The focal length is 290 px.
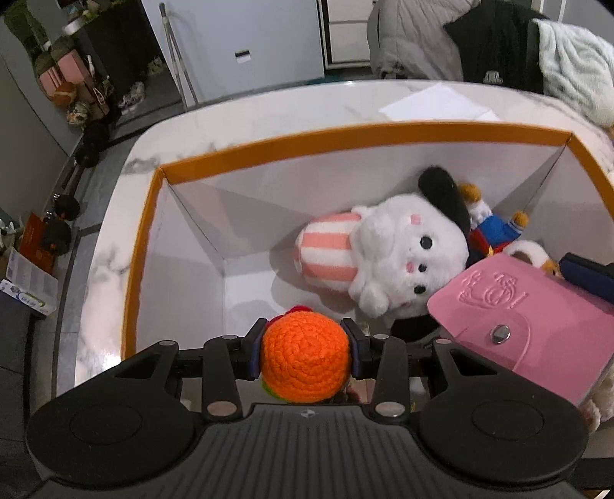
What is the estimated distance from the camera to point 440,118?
30.8 cm

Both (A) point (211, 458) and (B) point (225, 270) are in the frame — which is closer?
(A) point (211, 458)

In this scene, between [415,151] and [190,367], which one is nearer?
[190,367]

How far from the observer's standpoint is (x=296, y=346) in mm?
102

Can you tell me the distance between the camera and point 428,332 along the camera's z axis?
0.17 metres

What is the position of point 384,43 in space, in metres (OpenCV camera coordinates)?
(0.211, -0.590, 0.605)

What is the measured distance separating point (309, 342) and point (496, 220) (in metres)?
0.17

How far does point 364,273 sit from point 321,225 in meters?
0.04

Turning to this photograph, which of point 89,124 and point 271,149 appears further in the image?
point 89,124

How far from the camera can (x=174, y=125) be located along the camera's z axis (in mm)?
364

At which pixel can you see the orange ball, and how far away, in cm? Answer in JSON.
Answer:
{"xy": [305, 357], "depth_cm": 9.9}

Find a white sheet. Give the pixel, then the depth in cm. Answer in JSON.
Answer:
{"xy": [437, 101], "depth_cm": 32.6}

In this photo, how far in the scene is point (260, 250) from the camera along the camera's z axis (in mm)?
234

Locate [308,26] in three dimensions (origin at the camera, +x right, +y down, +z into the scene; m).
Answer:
(0.006, -1.312, 1.235)

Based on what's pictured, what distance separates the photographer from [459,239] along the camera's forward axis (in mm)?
153

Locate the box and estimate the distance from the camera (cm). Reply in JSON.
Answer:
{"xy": [345, 136], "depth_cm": 14.5}

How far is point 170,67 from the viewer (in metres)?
1.25

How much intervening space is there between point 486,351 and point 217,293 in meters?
0.18

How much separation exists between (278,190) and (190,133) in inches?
10.15

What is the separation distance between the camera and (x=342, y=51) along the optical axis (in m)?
1.43

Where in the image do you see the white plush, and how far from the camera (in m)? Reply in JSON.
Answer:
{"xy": [403, 249], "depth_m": 0.153}
